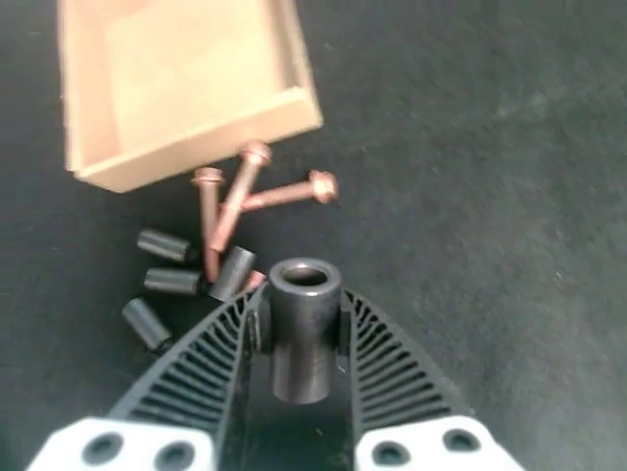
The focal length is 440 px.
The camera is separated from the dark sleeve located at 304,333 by 125 millimetres.
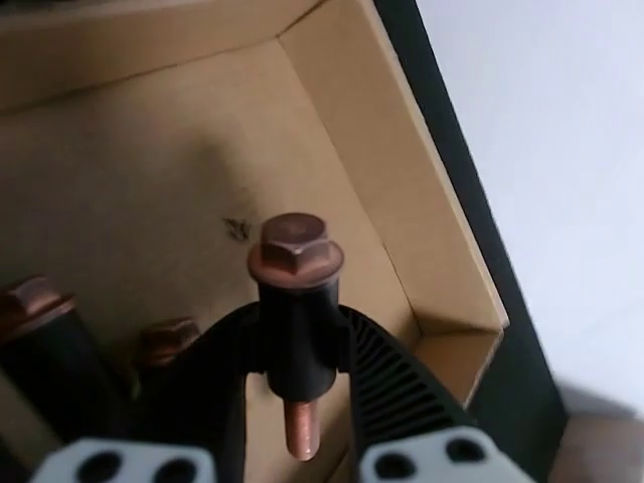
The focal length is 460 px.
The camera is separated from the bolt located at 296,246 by 107 millimetres.
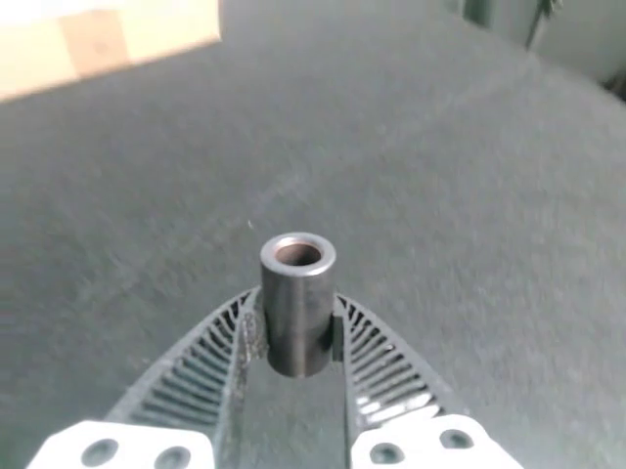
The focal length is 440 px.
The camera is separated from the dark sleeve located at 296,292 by 115 millimetres.
